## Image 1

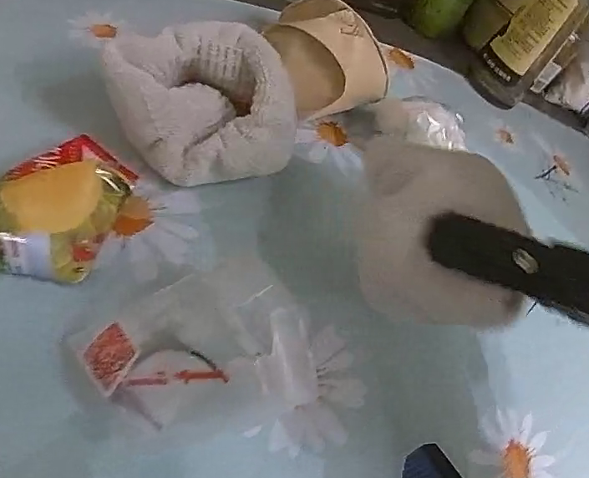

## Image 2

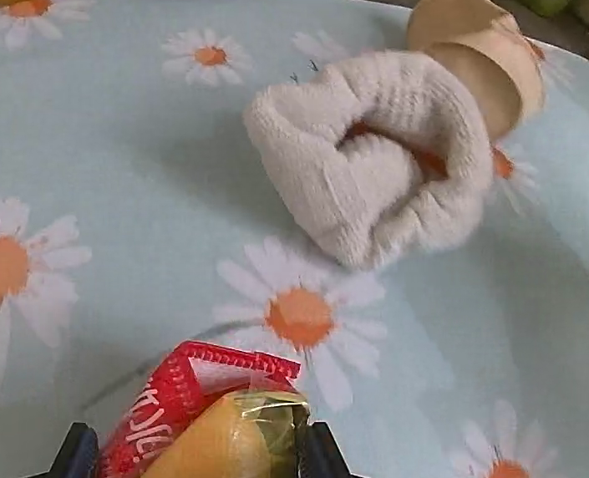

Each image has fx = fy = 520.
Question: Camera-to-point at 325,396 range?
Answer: 0.160 m

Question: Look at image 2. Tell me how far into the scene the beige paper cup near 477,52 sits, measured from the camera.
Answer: 0.186 m

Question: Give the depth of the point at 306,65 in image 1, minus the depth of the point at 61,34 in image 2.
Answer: 0.035 m

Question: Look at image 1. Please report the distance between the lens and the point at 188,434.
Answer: 0.174 m

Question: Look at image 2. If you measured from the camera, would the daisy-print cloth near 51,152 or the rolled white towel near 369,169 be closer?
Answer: the rolled white towel

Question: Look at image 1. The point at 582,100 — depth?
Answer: 0.479 m

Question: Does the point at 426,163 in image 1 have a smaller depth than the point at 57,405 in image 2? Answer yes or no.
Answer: no

